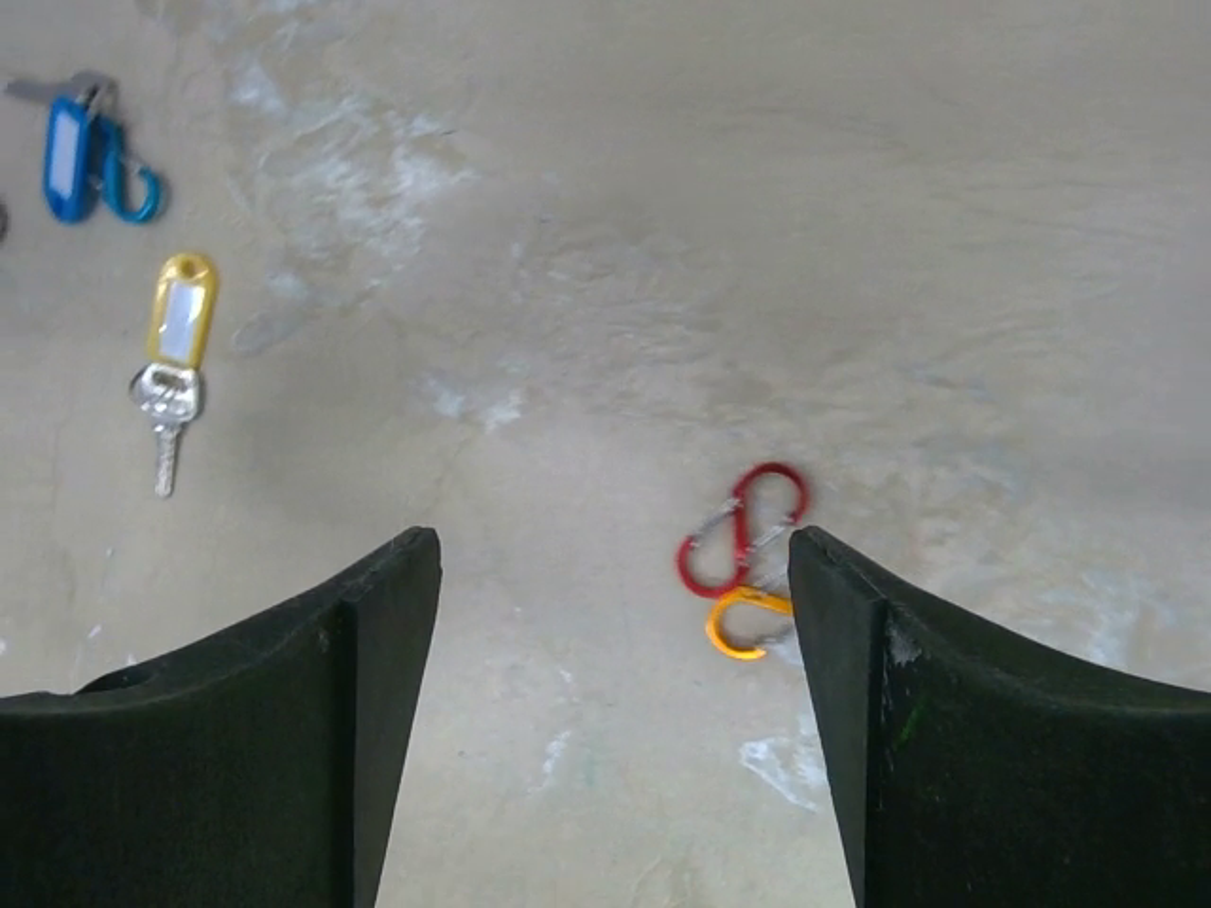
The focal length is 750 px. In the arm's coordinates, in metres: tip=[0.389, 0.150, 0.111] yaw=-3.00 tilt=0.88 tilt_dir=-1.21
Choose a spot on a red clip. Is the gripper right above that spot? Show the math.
Red clip: pixel (733, 509)
Going straight down, the gripper lands at: (693, 500)
Gap right in the image ≈ 0.014 m
Gap up in the image ≈ -0.003 m
Image right, in the arm's axes = (cos(yaw), sin(yaw)) = (cos(-3.00), sin(-3.00)) = (-0.990, -0.141)
Image up, in the arm's axes = (-sin(yaw), cos(yaw)) = (0.141, -0.990)
Move = gap right × image right + gap up × image up = 0.014 × (-0.990, -0.141) + (-0.003) × (0.141, -0.990) = (-0.014, 0.001) m
Target = tip + move = (0.389, 0.150) + (-0.014, 0.001) = (0.375, 0.151) m
Distance to move = √((-0.014)² + 0.001²) = 0.014 m
Lined up (within 0.02 m)? 0.014 < 0.02, so yes
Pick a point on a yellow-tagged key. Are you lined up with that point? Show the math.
Yellow-tagged key: pixel (186, 288)
Going straight down, the gripper lands at: (693, 500)
Gap right in the image ≈ -0.194 m
Gap up in the image ≈ 0.078 m
Image right, in the arm's axes = (cos(yaw), sin(yaw)) = (cos(-3.00), sin(-3.00)) = (-0.990, -0.141)
Image up, in the arm's axes = (-sin(yaw), cos(yaw)) = (0.141, -0.990)
Move = gap right × image right + gap up × image up = -0.194 × (-0.990, -0.141) + 0.078 × (0.141, -0.990) = (0.203, -0.050) m
Target = tip + move = (0.389, 0.150) + (0.203, -0.050) = (0.592, 0.100) m
Distance to move = √(0.203² + (-0.050)²) = 0.209 m
Lined up (within 0.02 m)? 0.209 ≥ 0.02, so no
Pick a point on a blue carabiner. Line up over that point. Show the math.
Blue carabiner: pixel (116, 161)
Going straight down, the gripper lands at: (693, 500)
Gap right in the image ≈ -0.221 m
Gap up in the image ≈ 0.127 m
Image right, in the arm's axes = (cos(yaw), sin(yaw)) = (cos(-3.00), sin(-3.00)) = (-0.990, -0.141)
Image up, in the arm's axes = (-sin(yaw), cos(yaw)) = (0.141, -0.990)
Move = gap right × image right + gap up × image up = -0.221 × (-0.990, -0.141) + 0.127 × (0.141, -0.990) = (0.237, -0.095) m
Target = tip + move = (0.389, 0.150) + (0.237, -0.095) = (0.626, 0.055) m
Distance to move = √(0.237² + (-0.095)²) = 0.255 m
Lined up before the move (within 0.02 m)? 0.255 ≥ 0.02, so no
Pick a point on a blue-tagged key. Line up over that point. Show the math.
Blue-tagged key: pixel (69, 190)
Going straight down, the gripper lands at: (693, 500)
Gap right in the image ≈ -0.241 m
Gap up in the image ≈ 0.117 m
Image right, in the arm's axes = (cos(yaw), sin(yaw)) = (cos(-3.00), sin(-3.00)) = (-0.990, -0.141)
Image up, in the arm's axes = (-sin(yaw), cos(yaw)) = (0.141, -0.990)
Move = gap right × image right + gap up × image up = -0.241 × (-0.990, -0.141) + 0.117 × (0.141, -0.990) = (0.255, -0.082) m
Target = tip + move = (0.389, 0.150) + (0.255, -0.082) = (0.644, 0.068) m
Distance to move = √(0.255² + (-0.082)²) = 0.268 m
Lined up before the move (within 0.02 m)? 0.268 ≥ 0.02, so no
